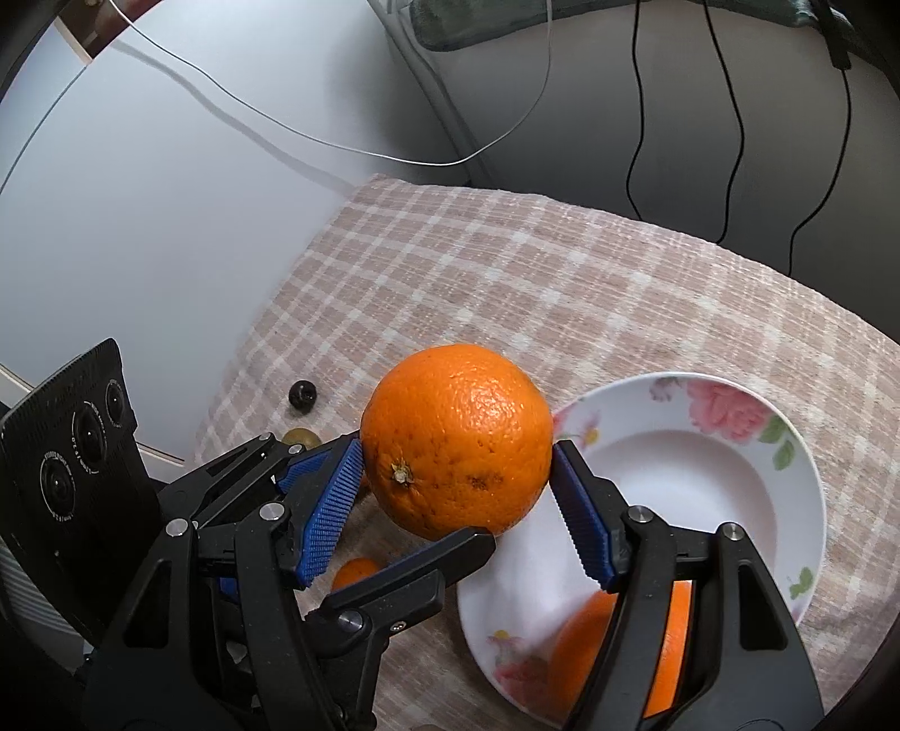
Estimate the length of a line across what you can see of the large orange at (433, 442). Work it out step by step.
Physical span ≈ 6.2 cm
Opposite edges: (363, 449), (552, 432)
Span in the image = √((552 - 363)² + (449 - 432)²) = 190 px
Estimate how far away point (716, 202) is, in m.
0.253
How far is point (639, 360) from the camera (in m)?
0.178
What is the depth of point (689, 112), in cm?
19.6
